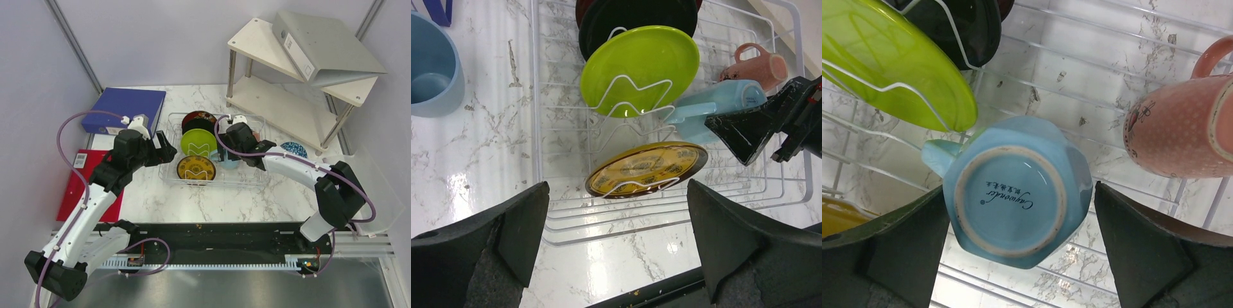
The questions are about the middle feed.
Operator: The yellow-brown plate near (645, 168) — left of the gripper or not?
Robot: No
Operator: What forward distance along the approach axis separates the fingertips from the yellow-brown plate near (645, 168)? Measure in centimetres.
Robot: 11.0 centimetres
